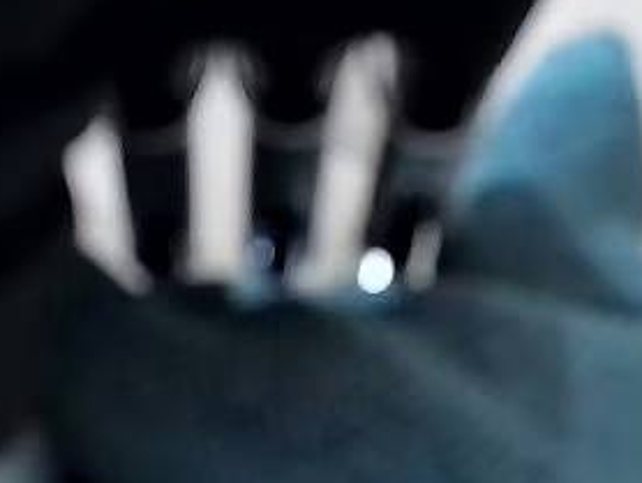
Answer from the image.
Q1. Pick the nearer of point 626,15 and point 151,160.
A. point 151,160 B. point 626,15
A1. A. point 151,160

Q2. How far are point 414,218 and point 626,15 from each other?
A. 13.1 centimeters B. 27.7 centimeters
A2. A. 13.1 centimeters

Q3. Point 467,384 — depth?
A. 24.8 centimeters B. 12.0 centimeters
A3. B. 12.0 centimeters

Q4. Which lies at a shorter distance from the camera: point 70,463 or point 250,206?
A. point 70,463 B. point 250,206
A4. A. point 70,463

